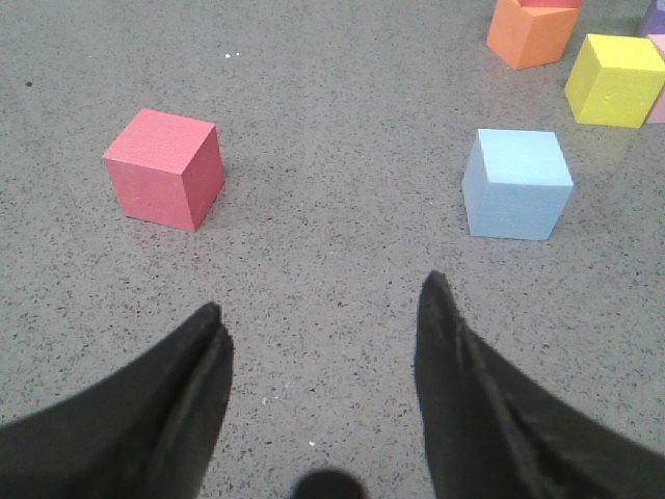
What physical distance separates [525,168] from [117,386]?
338mm

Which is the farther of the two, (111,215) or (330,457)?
(111,215)

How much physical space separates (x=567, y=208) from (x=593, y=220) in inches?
0.85

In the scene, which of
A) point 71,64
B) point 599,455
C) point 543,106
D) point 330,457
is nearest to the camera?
point 599,455

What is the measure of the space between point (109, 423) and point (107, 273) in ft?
1.066

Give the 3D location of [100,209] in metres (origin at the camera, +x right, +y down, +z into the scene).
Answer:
(-0.186, -0.014, 0.409)

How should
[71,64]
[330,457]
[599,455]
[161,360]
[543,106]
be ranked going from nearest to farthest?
[599,455] < [161,360] < [330,457] < [543,106] < [71,64]

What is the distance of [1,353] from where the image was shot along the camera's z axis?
32.3 centimetres

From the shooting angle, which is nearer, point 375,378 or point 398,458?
point 398,458

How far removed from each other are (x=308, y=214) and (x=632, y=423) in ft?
0.843

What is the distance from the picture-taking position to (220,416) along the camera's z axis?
109 mm

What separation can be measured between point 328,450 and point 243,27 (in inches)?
19.83

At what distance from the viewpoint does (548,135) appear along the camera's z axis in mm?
389

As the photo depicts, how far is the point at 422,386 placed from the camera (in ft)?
0.374

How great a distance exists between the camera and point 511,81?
0.549 meters

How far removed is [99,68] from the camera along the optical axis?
551 mm

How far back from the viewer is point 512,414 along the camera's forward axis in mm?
76

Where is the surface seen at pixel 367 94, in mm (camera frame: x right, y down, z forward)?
(35, -137, 529)

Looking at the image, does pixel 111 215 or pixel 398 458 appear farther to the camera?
pixel 111 215

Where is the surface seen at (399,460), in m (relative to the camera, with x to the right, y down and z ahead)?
(0.037, 0.130, 0.285)

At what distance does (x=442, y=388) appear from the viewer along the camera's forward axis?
10.2cm

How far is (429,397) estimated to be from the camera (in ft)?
0.357

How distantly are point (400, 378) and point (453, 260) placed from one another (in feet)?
0.348
